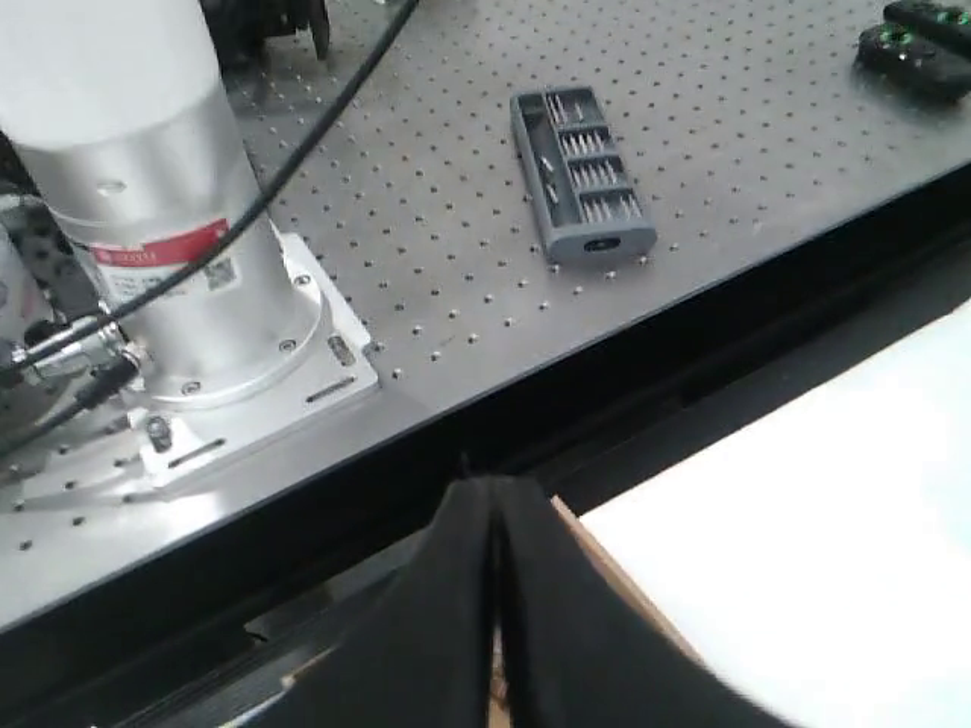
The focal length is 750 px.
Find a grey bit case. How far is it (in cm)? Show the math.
Pixel: (586, 175)
Opposite edges: (528, 189), (623, 163)
Apparent size = sqrt((623 - 528)^2 + (189 - 163)^2) = 98 px
Actual size: about 6.8 cm
Distance from the camera = focal length * actual size / apparent size = 750 * 6.8 / 98 = 52.0 cm
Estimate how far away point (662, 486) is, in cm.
42.8
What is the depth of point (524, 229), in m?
0.506
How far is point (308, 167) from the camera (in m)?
0.577
